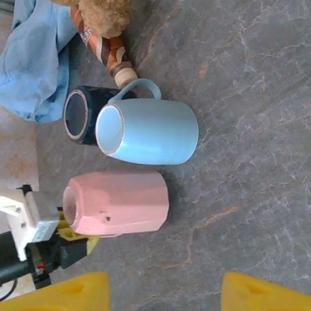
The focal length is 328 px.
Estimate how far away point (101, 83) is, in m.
0.567
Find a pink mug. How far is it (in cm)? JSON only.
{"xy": [116, 205], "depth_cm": 37.3}
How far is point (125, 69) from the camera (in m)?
0.474
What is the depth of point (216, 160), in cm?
38.4
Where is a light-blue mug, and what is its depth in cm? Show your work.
Pixel: (150, 130)
Opposite edges: (107, 103), (188, 158)
Size in the image = sqrt((188 - 107)^2 + (158 - 103)^2) = 98 px
Physical size: about 11.9 cm
Distance from the camera = focal length * physical size / size in the image = 328 * 11.9 / 98 = 39.8 cm
